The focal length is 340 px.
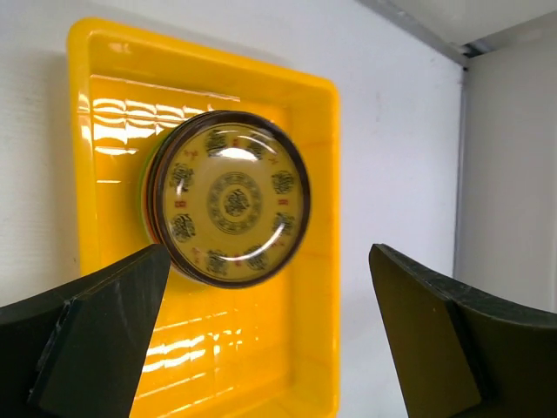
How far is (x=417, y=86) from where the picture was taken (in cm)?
55.9

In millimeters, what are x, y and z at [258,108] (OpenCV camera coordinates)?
(-24, -112, 363)

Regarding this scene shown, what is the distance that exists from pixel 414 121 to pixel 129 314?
555 mm

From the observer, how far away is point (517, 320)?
0.06 meters

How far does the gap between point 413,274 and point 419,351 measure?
0.071 ft

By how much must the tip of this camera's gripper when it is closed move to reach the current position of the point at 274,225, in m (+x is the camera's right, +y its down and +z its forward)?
(0.000, -0.005, 0.177)

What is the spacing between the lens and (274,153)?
320 millimetres

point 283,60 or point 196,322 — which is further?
point 283,60

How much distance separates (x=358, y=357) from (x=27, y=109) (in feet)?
1.58

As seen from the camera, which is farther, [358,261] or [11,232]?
[358,261]

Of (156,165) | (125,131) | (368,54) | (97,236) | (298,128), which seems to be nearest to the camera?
(97,236)

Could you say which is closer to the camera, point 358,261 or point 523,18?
point 358,261

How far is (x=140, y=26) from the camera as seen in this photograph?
11.47 inches

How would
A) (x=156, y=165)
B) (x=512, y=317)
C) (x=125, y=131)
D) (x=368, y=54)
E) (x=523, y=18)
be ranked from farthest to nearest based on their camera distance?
(x=523, y=18) > (x=368, y=54) > (x=125, y=131) > (x=156, y=165) > (x=512, y=317)

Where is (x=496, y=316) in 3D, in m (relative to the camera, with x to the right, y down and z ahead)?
(0.043, 0.021, 0.068)

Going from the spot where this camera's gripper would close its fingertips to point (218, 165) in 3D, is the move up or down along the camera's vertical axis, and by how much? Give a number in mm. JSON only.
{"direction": "up", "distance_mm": 58}

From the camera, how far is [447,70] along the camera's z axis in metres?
0.62

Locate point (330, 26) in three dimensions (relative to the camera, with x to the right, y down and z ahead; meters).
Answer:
(0.063, -0.239, 0.432)

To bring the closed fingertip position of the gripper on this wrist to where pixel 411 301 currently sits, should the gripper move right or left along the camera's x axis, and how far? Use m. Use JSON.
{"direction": "right", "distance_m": 0.045}

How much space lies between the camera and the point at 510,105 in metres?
0.65

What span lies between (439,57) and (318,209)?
1.410 feet

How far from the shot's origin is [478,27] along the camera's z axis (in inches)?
23.02

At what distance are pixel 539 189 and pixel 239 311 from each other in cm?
59.6

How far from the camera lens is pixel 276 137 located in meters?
0.32

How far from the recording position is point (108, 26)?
0.723ft

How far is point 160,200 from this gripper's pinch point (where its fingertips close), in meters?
0.14

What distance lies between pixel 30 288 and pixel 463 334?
0.29m
